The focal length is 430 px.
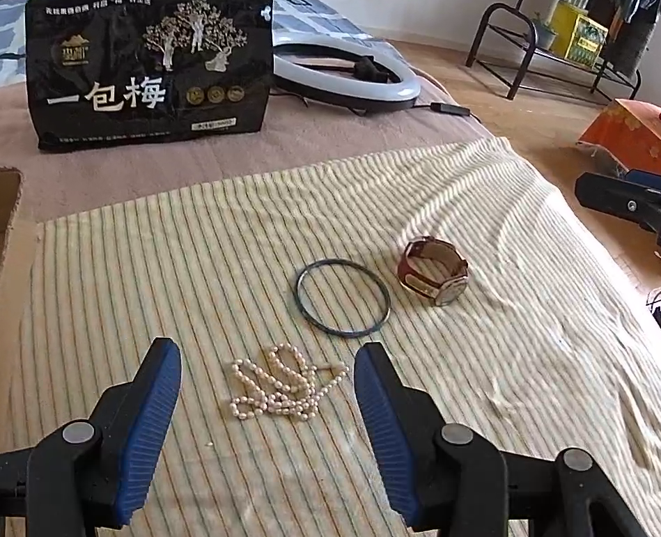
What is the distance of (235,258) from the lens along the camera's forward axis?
12.11 inches

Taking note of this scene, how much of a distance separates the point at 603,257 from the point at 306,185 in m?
0.379

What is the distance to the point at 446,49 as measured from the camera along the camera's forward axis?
1.989 meters

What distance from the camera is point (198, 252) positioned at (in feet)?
0.989

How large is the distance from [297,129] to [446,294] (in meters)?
0.249

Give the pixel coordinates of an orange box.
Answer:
(659, 144)

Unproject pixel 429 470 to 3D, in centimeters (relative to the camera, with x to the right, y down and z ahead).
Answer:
(2.0, 3.8, 7.4)

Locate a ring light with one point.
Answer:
(346, 74)

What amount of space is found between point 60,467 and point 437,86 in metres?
0.748

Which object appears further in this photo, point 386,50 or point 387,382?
point 386,50

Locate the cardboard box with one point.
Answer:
(10, 282)

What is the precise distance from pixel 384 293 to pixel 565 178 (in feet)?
4.377

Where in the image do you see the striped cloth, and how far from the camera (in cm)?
(233, 506), 19.8 cm

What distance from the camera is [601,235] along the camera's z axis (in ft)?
3.864

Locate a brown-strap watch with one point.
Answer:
[433, 271]

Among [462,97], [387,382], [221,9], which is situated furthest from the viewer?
[462,97]

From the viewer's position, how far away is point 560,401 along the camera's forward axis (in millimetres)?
299

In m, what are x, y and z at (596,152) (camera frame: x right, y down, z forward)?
(1.119, -0.446, 1.482)

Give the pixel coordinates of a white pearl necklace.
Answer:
(278,391)

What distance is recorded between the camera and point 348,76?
1.908 feet

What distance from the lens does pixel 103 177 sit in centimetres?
32.8

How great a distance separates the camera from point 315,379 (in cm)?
26.2

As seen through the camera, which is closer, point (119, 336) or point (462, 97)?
point (119, 336)
